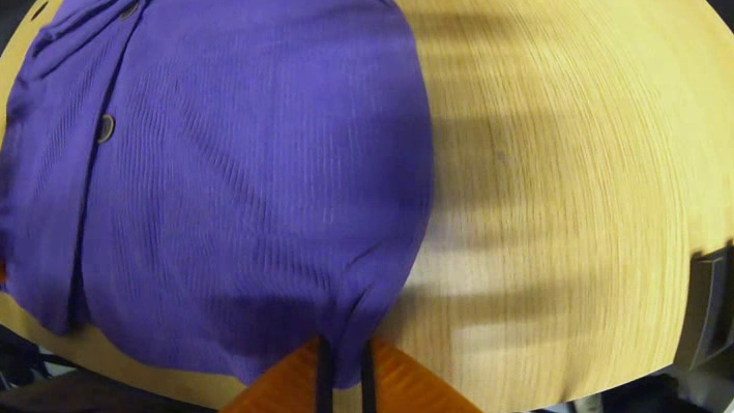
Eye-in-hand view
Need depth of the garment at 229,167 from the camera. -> ~5.6 inches
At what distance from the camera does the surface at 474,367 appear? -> ~5.2 inches
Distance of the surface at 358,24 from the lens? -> ~5.8 inches
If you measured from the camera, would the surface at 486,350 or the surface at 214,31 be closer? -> The surface at 486,350
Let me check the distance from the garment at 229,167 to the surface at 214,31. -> ~3.9 inches
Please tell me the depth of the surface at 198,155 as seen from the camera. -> ~5.7 inches
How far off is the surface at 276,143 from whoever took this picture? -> ~5.6 inches
